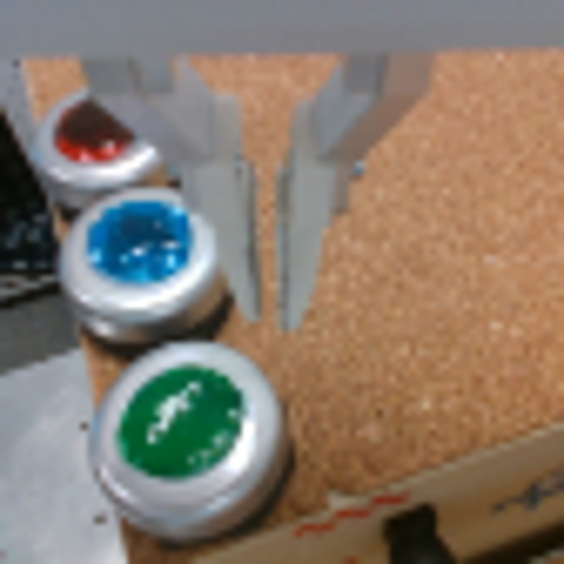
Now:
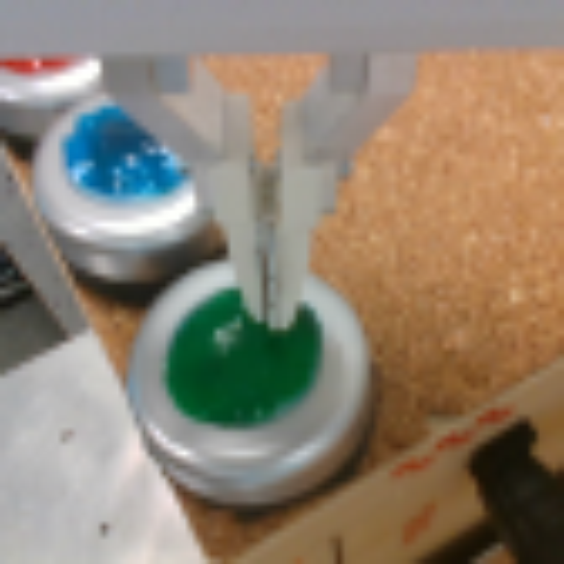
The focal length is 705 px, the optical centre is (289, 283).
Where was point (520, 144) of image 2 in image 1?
[465, 277]
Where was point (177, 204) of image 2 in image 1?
[166, 291]
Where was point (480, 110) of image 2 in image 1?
[439, 241]
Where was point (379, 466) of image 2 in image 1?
[282, 524]
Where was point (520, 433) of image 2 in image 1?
[422, 513]
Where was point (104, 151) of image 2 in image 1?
[120, 240]
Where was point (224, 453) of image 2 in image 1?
[153, 493]
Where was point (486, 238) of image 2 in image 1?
[415, 351]
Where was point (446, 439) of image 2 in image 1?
[344, 512]
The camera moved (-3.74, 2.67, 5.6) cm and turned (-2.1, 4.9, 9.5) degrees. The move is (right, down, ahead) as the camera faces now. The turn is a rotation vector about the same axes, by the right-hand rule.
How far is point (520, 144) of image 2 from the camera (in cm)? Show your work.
Match in image 1: (465, 277)
Lens distortion: small
Without the rotation = (465, 277) rotated by (2.1, -4.9, -9.5) degrees = (397, 228)
Disparity in x = 397 - 520 = -123 px
Pixels from centre = 397 - 289 = 108 px
Depth = (focal length * move right - pixels from centre * move ahead) / disparity = (705 * (-3.74) - 108 * 5.6) / (-123) = (-2636.7 - 604.8) / (-123) = -3241.5 / (-123) = 26.4 cm
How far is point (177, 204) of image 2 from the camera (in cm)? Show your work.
Match in image 1: (166, 291)
Lens distortion: small
Without the rotation = (166, 291) rotated by (2.1, -4.9, -9.5) degrees = (104, 291)
Disparity in y = 291 - 204 = 87 px
Pixels from centre = 291 - 283 = 8 px
Depth = (focal length * move down - pixels from centre * move ahead) / disparity = (705 * 2.67 - 8 * 5.6) / 87 = (1882.35 - 44.8) / 87 = 1837.55 / 87 = 21.1 cm
